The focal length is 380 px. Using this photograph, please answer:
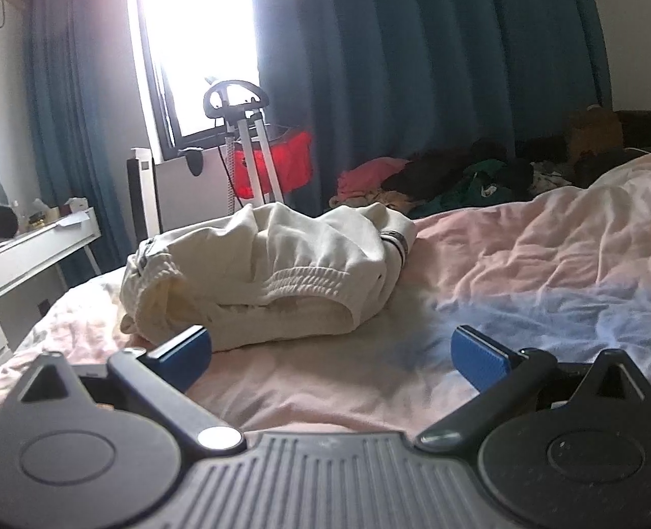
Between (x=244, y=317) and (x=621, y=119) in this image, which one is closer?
(x=244, y=317)

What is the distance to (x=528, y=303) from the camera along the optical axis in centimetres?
39.4

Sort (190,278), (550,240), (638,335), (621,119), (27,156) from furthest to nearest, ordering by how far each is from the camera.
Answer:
(27,156) → (621,119) → (550,240) → (190,278) → (638,335)

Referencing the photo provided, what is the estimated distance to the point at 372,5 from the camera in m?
1.24

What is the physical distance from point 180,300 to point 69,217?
1.53 m

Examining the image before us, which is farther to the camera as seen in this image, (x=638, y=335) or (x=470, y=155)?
(x=470, y=155)

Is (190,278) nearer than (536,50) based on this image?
Yes

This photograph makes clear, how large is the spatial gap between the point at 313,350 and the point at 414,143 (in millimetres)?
1241

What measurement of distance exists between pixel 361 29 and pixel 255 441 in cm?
156.1

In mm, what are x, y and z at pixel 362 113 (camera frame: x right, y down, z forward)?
(147, -597, 1413)

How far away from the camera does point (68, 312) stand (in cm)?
56.6

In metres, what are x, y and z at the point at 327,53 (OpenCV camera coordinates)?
(0.006, -0.834, 1.337)

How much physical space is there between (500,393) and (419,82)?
1498 millimetres

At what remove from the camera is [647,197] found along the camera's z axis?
0.50m

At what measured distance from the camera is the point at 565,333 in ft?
1.08

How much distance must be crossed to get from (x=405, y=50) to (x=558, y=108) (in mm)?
709

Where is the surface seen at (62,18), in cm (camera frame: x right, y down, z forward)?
(-149.4, -134.6, 139.4)

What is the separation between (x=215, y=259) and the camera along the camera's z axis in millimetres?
417

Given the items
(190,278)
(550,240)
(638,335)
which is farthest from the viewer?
(550,240)

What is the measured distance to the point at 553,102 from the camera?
1292 millimetres

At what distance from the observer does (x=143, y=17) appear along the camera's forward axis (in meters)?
1.50

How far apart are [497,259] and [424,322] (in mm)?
171

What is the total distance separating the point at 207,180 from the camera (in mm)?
1682
